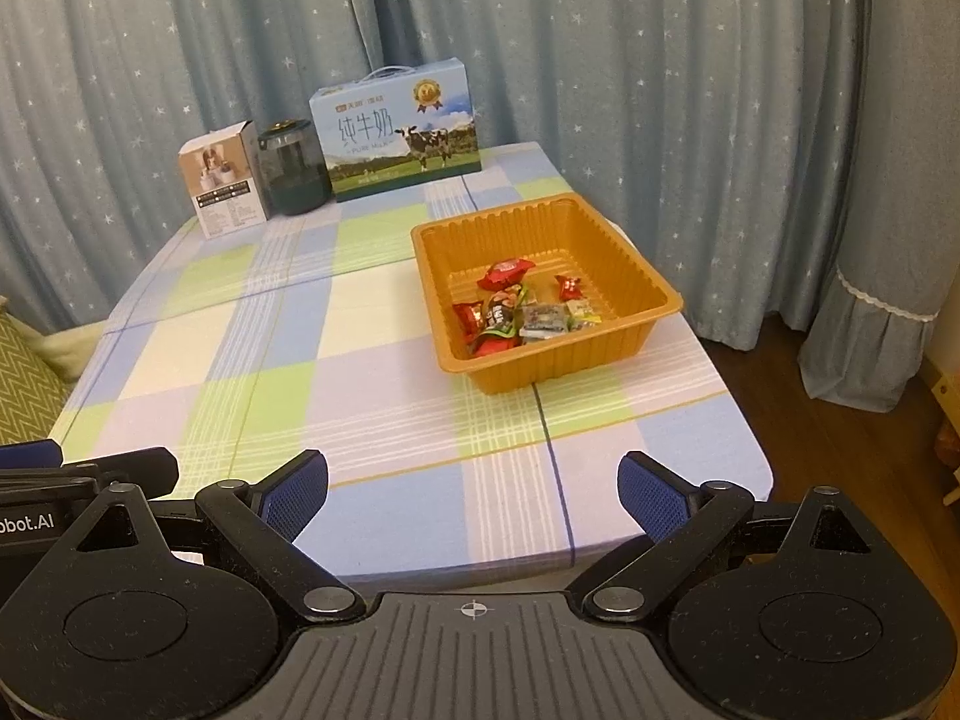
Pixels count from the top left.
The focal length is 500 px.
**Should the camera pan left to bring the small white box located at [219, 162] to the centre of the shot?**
Yes.

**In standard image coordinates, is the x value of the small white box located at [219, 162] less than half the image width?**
Yes.

